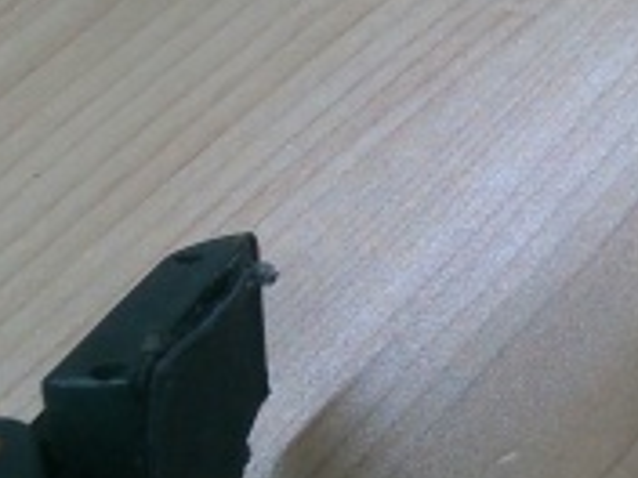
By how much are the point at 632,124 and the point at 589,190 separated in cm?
1.5

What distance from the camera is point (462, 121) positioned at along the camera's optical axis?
135mm

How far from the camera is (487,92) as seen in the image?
0.137m

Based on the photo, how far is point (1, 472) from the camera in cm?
6.7

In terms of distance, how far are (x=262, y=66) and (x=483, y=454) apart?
3.29 inches

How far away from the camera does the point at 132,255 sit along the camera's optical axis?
0.135m

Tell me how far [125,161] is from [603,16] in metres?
0.091

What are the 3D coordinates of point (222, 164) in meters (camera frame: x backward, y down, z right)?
(-0.141, -0.013, -0.016)

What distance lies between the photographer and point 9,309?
0.443ft

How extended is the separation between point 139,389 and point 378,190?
70 millimetres

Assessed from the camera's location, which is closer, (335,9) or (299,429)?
(299,429)

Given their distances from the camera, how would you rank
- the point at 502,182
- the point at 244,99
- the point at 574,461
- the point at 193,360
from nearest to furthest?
the point at 193,360
the point at 574,461
the point at 502,182
the point at 244,99

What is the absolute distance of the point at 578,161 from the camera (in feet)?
0.411

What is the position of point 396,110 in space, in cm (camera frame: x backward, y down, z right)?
(-13.9, -2.3, 1.4)

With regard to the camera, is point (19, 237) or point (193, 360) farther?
point (19, 237)

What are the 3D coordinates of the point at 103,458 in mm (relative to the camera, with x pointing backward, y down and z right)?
(-70, 19, -18)

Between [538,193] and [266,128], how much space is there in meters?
0.050

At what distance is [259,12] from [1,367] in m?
0.080

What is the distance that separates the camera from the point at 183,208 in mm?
138

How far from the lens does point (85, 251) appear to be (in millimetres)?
138

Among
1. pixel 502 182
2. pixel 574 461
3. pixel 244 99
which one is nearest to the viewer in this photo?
pixel 574 461

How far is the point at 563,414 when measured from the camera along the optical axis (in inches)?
4.15

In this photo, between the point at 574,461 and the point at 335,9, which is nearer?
the point at 574,461
